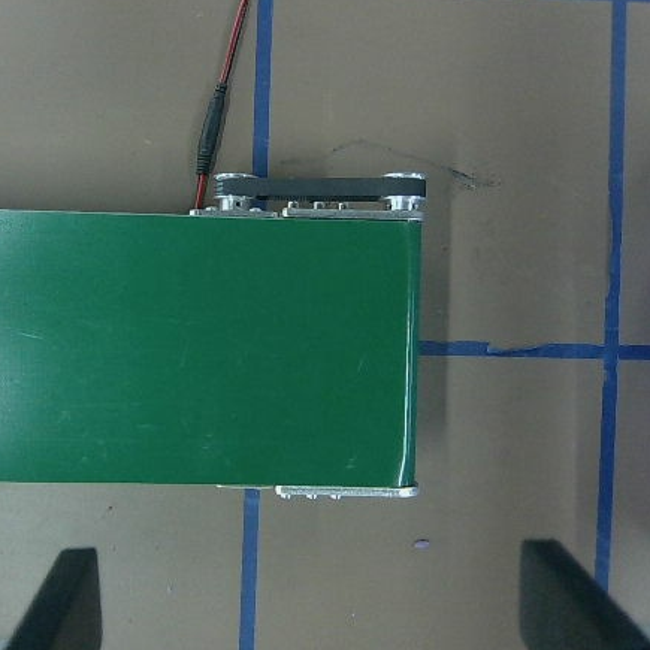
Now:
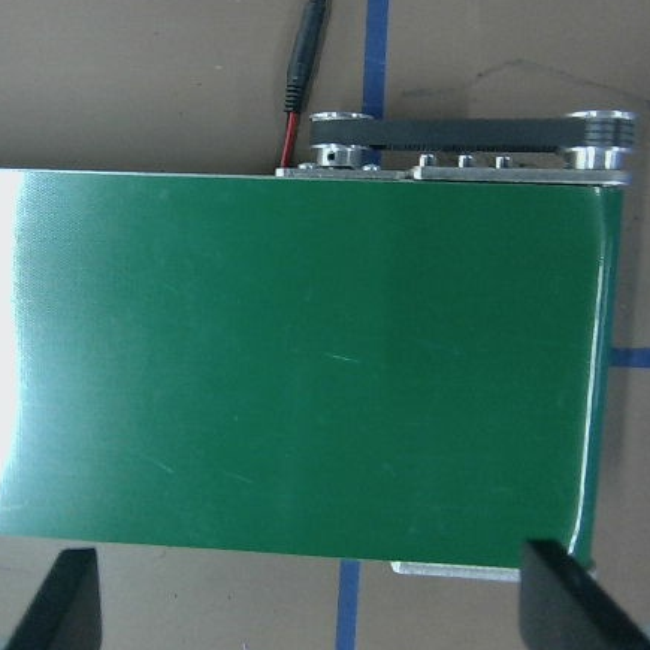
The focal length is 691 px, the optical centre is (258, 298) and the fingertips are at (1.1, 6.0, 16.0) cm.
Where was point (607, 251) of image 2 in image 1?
[413, 266]
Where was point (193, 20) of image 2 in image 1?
[128, 107]
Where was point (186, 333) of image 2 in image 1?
[115, 326]
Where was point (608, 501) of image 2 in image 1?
[439, 453]
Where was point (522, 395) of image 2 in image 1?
[362, 368]
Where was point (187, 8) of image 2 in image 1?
[124, 99]
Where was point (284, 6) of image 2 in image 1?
[195, 100]
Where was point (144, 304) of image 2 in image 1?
[84, 305]
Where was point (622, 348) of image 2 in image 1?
[441, 342]
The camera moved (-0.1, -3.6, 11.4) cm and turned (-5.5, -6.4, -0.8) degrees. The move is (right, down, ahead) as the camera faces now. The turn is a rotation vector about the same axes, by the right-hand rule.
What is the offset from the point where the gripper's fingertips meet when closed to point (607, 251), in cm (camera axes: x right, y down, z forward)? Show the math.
In image 1: (413, 266)
Lens distortion: small
Without the rotation = (413, 266) rotated by (5.5, 6.4, 0.8) degrees = (499, 200)
Disparity in x = 499 − 607 = -108 px
Pixels from centre = 499 − 258 = 241 px
Depth = (focal length × move right − pixels from centre × move ahead) ÷ disparity = (691 × (-0.1) − 241 × 11.4) ÷ (-108) = (-69.1 − 2747.4) ÷ (-108) = -2816.5 ÷ (-108) = 26.1 cm
Right of the camera = (x − centre x) × depth ÷ focal length = (607 − 258) × 26.1 ÷ 691 = 13.2 cm
Down from the camera = (y − centre y) × depth ÷ focal length = (251 − 298) × 26.1 ÷ 691 = -1.8 cm
From the fingertips = (right, down, depth) − fingertips = (13.2, -1.8, 26.1) − (1.1, 6.0, 16.0) = (12.1, -7.8, 10.1) cm
Would closing now pinch that exact spot? no
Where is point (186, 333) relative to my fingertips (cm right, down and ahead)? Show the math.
In image 1: (115, 326)
Lens distortion: small
Without the rotation = (115, 326) rotated by (5.5, 6.4, 0.8) degrees = (194, 258)
Disparity in y = 258 − 333 = -75 px
Pixels from centre = 258 − 298 = -40 px
Depth = (focal length × move down − pixels from centre × move ahead) ÷ disparity = (691 × (-3.6) − (-40) × 11.4) ÷ (-75) = (-2487.6 − (-456)) ÷ (-75) = -2031.6 ÷ (-75) = 27.1 cm
Right of the camera = (x − centre x) × depth ÷ focal length = (186 − 258) × 27.1 ÷ 691 = -2.8 cm
Down from the camera = (y − centre y) × depth ÷ focal length = (333 − 298) × 27.1 ÷ 691 = 1.4 cm
From the fingertips = (right, down, depth) − fingertips = (-2.8, 1.4, 27.1) − (1.1, 6.0, 16.0) = (-3.9, -4.6, 11.1) cm
Would closing now pinch that exact spot? no
